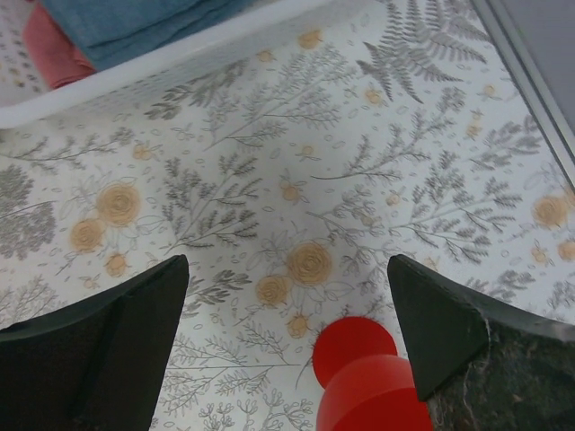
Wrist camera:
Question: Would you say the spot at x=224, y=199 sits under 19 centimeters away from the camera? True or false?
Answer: False

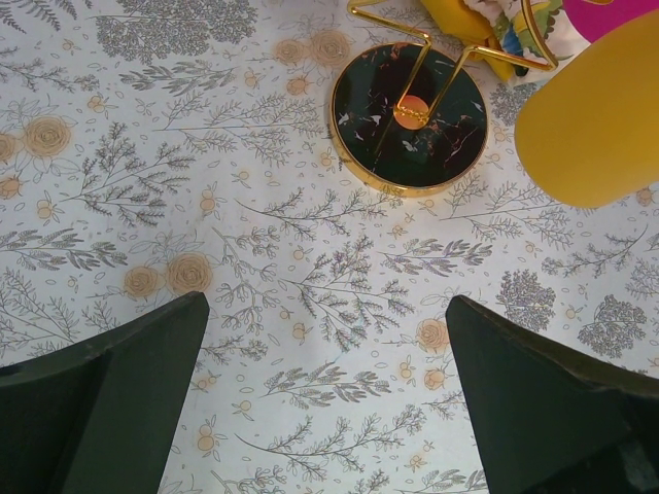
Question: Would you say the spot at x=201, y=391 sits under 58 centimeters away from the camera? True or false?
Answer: True

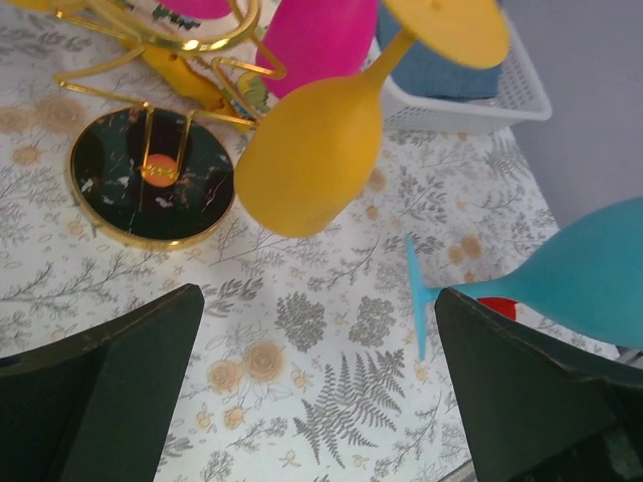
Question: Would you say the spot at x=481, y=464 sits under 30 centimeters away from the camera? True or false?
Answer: True

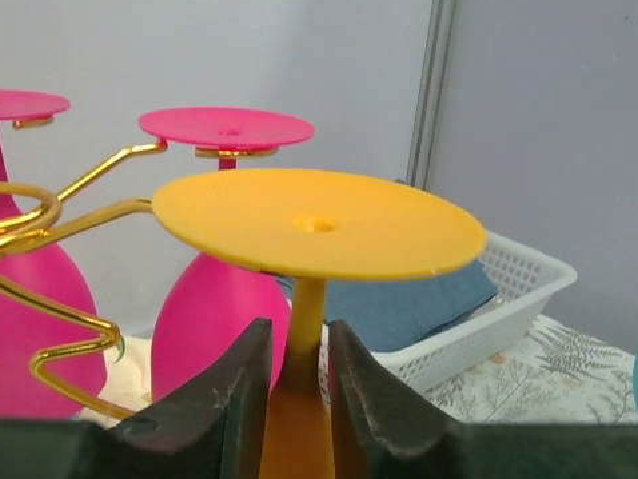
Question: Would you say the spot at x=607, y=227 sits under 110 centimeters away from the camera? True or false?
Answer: True

